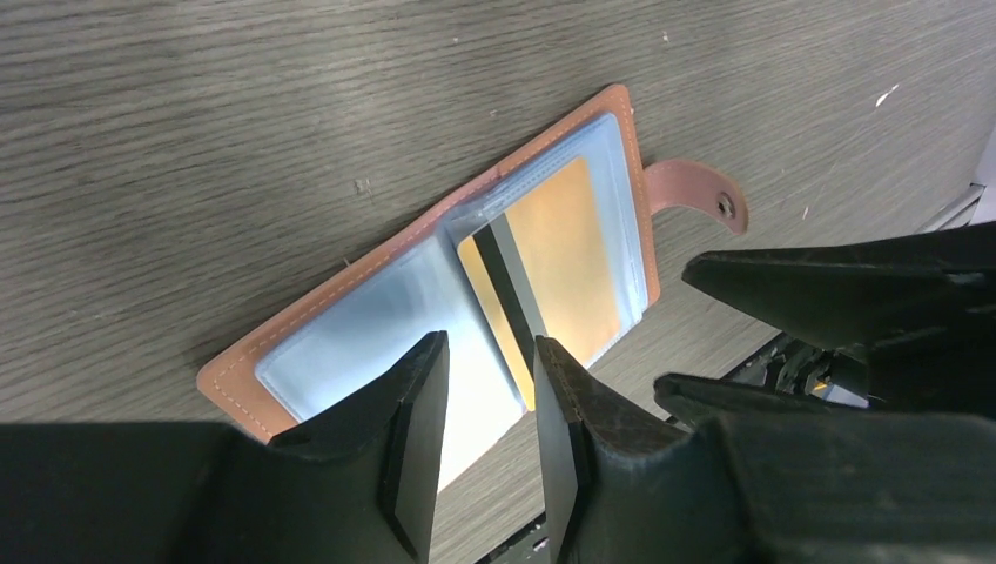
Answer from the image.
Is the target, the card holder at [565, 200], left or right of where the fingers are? right
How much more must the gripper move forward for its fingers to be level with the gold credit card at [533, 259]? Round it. 4 centimetres
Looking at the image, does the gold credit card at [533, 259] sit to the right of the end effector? yes
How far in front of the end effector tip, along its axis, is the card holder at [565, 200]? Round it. 5 centimetres
